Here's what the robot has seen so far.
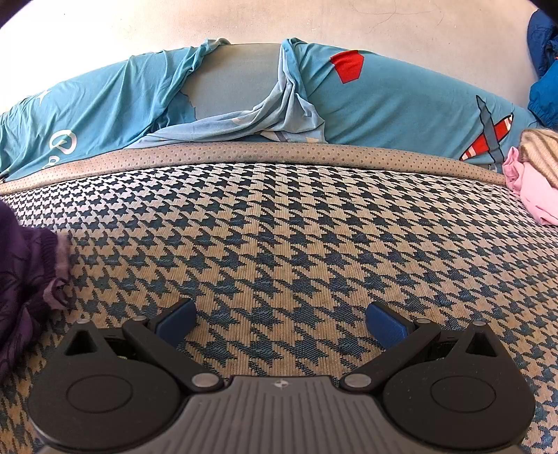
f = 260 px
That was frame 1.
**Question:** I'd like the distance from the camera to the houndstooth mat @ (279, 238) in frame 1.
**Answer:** Measured from the camera, the houndstooth mat @ (279, 238) in frame 1 is 20.2 cm away.

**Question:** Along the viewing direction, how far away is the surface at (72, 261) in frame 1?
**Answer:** From where the picture was taken, the surface at (72, 261) in frame 1 is about 17.5 cm away.

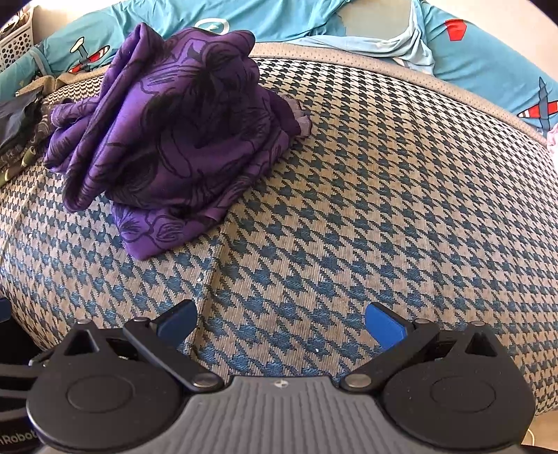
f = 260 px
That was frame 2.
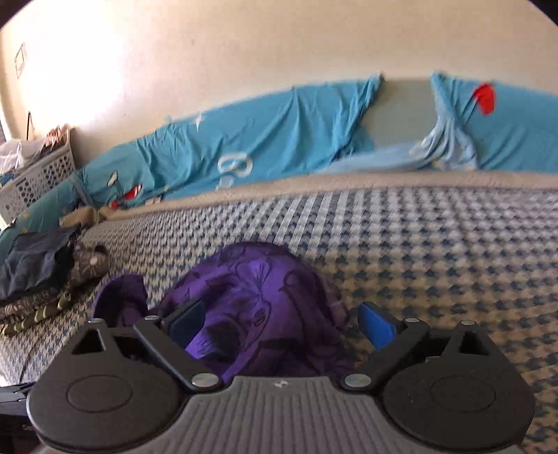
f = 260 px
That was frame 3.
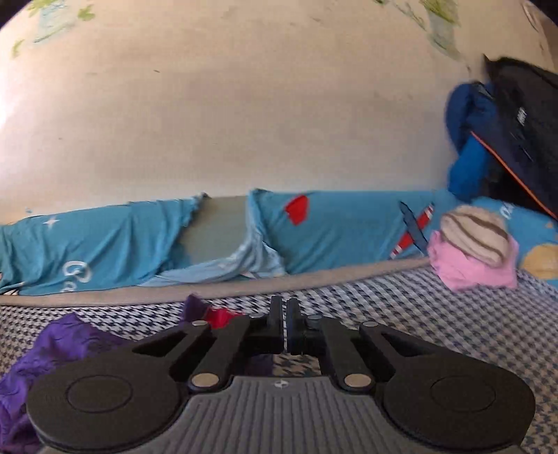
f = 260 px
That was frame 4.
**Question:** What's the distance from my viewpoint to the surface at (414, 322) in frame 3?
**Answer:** The depth at the surface at (414, 322) in frame 3 is 8.6 cm.

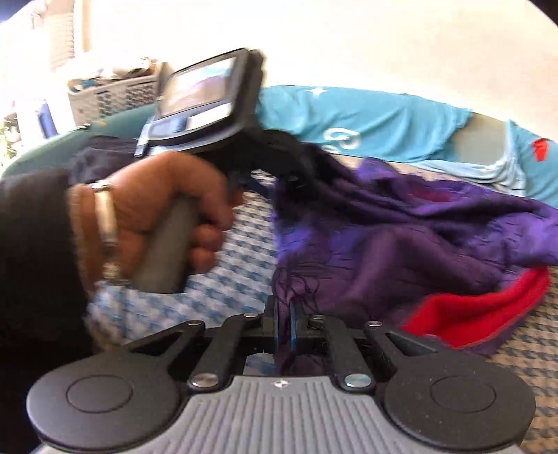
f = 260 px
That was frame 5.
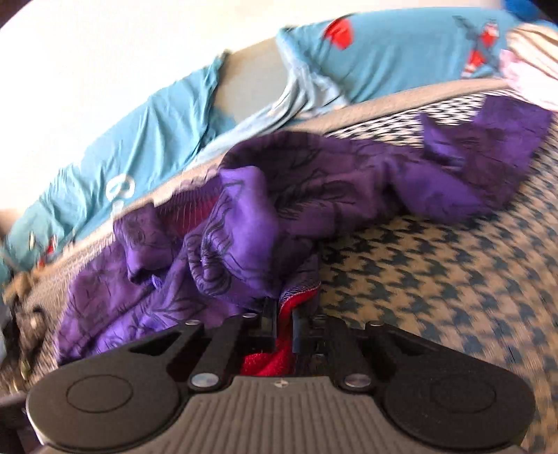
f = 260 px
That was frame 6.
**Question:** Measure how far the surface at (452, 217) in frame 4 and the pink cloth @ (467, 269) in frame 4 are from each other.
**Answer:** A straight line from the surface at (452, 217) in frame 4 to the pink cloth @ (467, 269) in frame 4 would be 14.1 cm long.

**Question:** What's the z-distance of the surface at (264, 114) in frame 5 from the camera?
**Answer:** The distance between the lens and the surface at (264, 114) in frame 5 is 58.8 cm.

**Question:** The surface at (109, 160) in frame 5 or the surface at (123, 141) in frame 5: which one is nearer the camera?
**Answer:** Of the surface at (109, 160) in frame 5 and the surface at (123, 141) in frame 5, the lower depth value goes to the surface at (109, 160) in frame 5.

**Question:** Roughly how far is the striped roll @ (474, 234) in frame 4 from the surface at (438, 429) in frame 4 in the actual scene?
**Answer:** The straight-line distance between the striped roll @ (474, 234) in frame 4 and the surface at (438, 429) in frame 4 is 58.2 cm.

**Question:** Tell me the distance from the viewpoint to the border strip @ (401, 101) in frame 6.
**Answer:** The z-distance from the camera to the border strip @ (401, 101) in frame 6 is 33.2 cm.

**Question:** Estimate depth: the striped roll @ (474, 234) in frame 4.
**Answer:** The striped roll @ (474, 234) in frame 4 sits 45.8 cm from the camera.

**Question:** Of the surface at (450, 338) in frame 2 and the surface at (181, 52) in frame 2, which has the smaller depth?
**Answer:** Looking at the surface at (450, 338) in frame 2 and the surface at (181, 52) in frame 2, what sits nearer the lens is the surface at (450, 338) in frame 2.

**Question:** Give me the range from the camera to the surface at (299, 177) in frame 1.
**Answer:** The depth of the surface at (299, 177) in frame 1 is 28.3 cm.

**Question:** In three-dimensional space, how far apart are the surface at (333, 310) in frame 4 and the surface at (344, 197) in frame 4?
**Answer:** The distance from the surface at (333, 310) in frame 4 to the surface at (344, 197) in frame 4 is 25.8 cm.

